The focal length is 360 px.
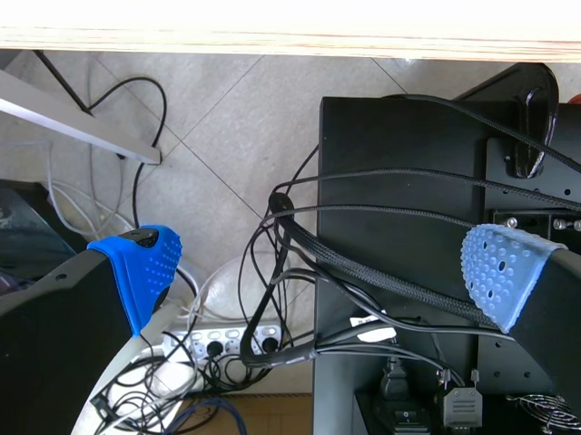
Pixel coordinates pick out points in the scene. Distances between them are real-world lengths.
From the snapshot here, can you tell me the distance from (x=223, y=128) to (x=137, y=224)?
300mm

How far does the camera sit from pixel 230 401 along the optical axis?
0.845 metres

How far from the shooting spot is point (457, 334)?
1.153ft

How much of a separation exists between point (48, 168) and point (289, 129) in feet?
1.785

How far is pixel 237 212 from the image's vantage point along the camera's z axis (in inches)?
32.71

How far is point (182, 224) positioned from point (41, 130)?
393 millimetres

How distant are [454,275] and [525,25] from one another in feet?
0.893

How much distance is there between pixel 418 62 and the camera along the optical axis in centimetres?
80.8

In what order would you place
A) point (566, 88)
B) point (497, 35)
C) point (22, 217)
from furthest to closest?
point (566, 88), point (22, 217), point (497, 35)

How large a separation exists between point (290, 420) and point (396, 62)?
2.753ft

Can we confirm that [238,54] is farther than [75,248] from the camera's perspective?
Yes

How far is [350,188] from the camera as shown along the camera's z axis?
34.6 cm

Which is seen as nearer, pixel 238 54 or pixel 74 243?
pixel 74 243

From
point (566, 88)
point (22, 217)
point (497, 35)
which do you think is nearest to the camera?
point (497, 35)

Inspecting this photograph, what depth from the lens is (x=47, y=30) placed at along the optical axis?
11.5cm

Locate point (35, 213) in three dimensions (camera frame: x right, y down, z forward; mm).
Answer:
(-522, -23, 718)

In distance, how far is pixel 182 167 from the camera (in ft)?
2.703

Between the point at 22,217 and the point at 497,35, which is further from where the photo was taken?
the point at 22,217

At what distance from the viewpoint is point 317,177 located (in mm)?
347

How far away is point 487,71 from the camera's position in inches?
31.72

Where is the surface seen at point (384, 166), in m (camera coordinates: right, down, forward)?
(0.088, -0.057, 0.345)

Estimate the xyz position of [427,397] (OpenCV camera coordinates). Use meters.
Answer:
(0.123, 0.159, 0.325)

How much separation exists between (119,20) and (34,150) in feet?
2.941
